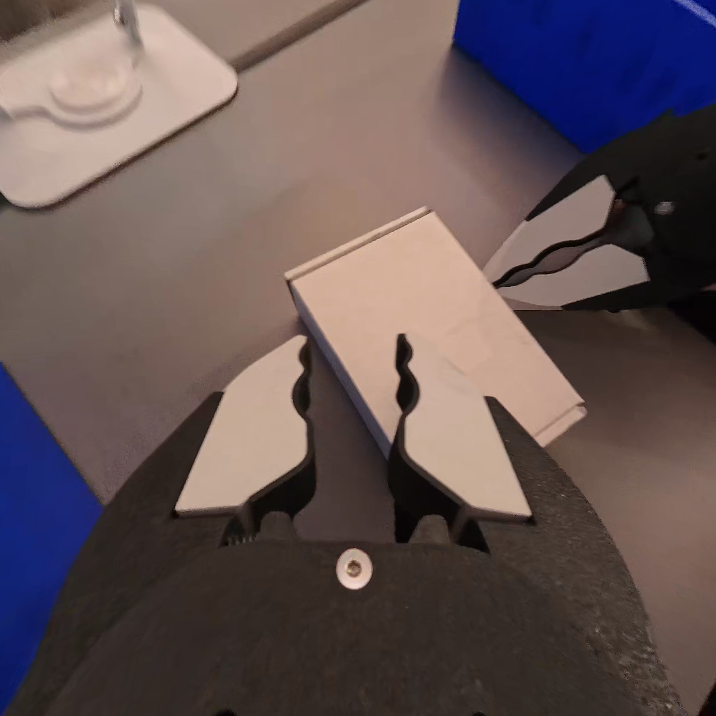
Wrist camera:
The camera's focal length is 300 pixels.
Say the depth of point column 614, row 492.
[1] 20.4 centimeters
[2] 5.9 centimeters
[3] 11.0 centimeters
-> 1
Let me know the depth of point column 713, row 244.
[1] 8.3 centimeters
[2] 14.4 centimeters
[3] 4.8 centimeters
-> 2
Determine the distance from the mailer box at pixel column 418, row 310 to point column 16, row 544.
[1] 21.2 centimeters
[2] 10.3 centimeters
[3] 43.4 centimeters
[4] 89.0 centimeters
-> 1
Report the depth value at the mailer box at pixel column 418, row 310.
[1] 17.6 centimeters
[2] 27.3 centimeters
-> 1
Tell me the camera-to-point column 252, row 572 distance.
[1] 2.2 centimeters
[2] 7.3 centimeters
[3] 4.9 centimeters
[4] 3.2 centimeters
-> 3
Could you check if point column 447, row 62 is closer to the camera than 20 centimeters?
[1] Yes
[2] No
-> 2
